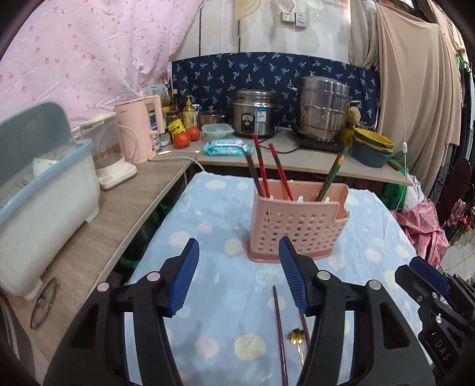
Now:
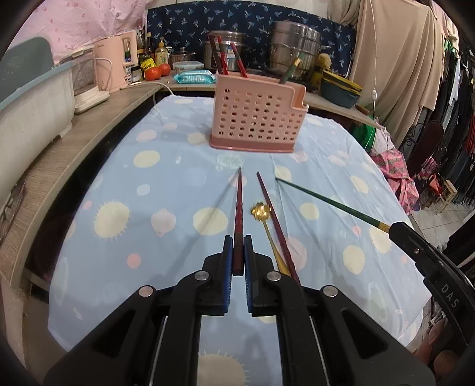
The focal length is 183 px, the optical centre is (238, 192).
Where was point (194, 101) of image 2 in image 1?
[227, 185]
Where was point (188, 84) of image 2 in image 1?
[220, 157]
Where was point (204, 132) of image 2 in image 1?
[241, 237]
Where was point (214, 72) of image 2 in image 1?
[245, 138]
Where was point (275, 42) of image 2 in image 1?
[305, 103]
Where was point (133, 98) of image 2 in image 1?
[163, 181]
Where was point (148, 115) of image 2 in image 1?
[180, 203]
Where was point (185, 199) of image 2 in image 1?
[225, 325]
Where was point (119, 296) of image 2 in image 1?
out of view
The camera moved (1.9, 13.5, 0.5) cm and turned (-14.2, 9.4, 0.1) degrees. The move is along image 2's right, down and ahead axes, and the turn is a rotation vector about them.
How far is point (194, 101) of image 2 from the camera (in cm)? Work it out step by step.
In image 1: (227, 185)
Lens distortion: too large to triangulate
Depth ≈ 53.0 cm
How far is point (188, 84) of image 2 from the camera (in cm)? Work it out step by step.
In image 1: (220, 157)
Lens distortion: too large to triangulate
Depth ≈ 64.6 cm
